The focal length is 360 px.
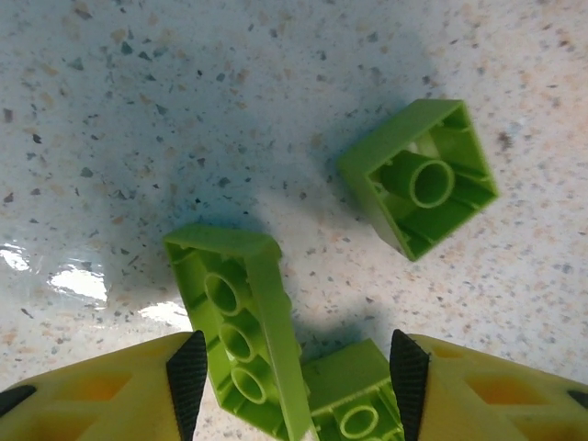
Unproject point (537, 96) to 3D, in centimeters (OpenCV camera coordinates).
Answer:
(8.3, -4.2, 12.1)

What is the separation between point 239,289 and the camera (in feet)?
0.29

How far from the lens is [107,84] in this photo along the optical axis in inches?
3.38

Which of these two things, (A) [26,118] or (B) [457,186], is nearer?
(A) [26,118]

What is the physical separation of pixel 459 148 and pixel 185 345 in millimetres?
85

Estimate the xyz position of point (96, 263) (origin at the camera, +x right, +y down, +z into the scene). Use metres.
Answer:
(-0.055, 0.012, 0.099)

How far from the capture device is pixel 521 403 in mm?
61

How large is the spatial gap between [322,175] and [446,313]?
8.0 cm

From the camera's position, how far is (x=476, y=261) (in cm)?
13.7

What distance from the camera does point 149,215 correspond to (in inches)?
3.88

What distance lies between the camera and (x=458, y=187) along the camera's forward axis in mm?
103

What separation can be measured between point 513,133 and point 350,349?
0.10 meters

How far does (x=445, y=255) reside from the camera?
0.433 ft

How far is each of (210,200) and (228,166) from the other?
0.01 metres

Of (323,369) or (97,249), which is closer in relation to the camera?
(97,249)

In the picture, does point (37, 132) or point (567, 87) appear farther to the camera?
point (567, 87)

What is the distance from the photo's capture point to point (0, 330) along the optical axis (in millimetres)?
97

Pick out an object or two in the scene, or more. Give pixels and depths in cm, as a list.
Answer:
- desk (139, 110): 9.0 cm
- green brick (241, 332): 9.4 cm
